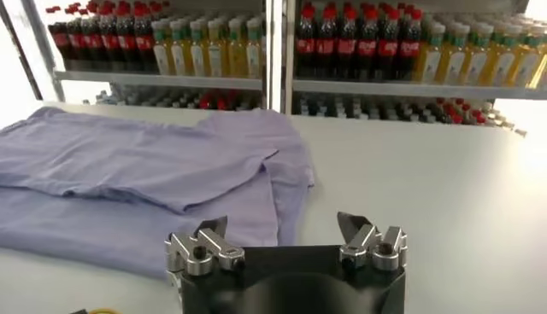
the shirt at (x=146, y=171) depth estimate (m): 0.373
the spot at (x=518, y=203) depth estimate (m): 0.331
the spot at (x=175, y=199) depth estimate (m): 0.318
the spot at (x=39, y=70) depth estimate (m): 1.840
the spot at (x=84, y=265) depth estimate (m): 0.244
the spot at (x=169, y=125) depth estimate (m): 0.479
